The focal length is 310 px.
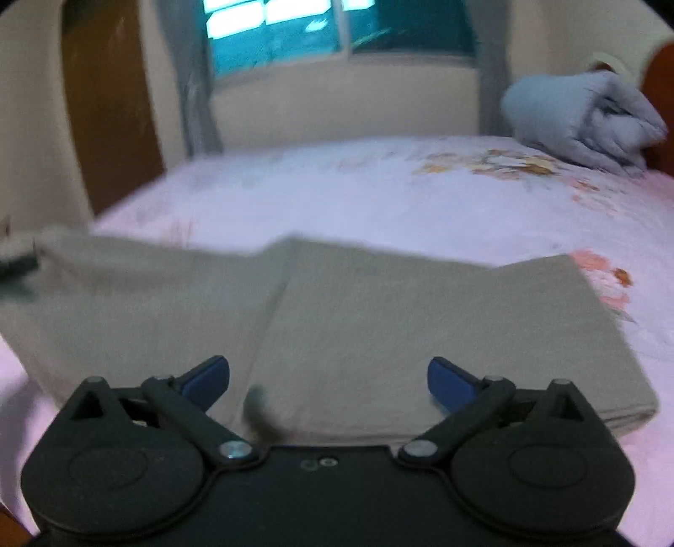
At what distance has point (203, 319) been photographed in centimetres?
25.7

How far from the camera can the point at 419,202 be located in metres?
0.466

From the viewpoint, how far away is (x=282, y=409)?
0.587 ft

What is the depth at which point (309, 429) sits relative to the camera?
16.5 centimetres

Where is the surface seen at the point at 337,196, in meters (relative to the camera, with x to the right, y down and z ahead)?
(0.009, -0.160, 0.535)

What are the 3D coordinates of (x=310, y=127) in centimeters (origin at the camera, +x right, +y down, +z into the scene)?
(-11.8, -87.6, 155.9)

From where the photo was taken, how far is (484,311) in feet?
0.765

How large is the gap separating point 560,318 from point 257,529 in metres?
0.266

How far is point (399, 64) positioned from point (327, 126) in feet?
1.808

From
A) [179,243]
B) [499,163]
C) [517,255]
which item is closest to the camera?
[517,255]

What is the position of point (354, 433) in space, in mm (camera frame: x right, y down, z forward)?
(13, 81, 161)

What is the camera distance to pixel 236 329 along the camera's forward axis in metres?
0.244

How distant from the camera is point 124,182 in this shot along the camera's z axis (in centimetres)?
173.5

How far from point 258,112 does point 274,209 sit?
1351mm

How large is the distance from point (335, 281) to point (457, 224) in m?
0.202

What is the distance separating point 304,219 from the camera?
18.22 inches

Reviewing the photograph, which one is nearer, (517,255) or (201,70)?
(517,255)

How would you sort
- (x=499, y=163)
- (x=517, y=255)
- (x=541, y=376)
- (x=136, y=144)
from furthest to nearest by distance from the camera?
(x=136, y=144)
(x=499, y=163)
(x=517, y=255)
(x=541, y=376)

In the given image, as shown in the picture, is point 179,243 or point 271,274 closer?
point 271,274

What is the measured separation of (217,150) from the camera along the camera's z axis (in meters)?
1.597

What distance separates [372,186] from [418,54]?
1.408 meters

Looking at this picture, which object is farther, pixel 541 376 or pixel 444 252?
pixel 444 252

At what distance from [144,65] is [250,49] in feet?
2.266
